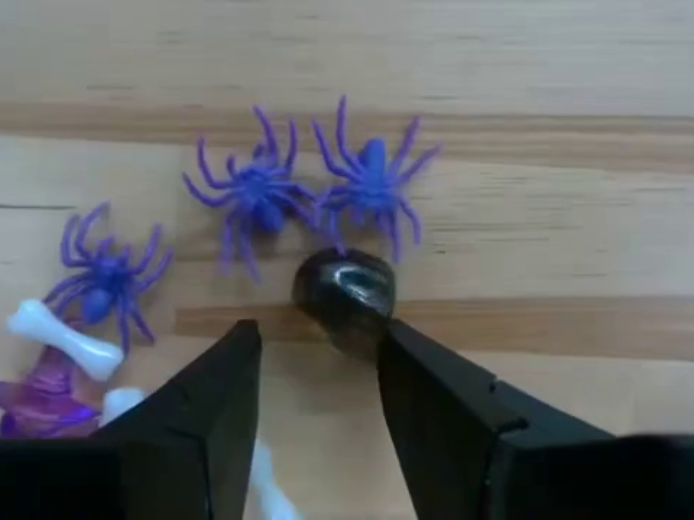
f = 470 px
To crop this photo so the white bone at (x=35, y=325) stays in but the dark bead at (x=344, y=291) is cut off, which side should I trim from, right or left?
Right.
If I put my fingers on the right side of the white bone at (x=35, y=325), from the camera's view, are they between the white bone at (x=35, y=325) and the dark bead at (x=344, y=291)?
Yes.
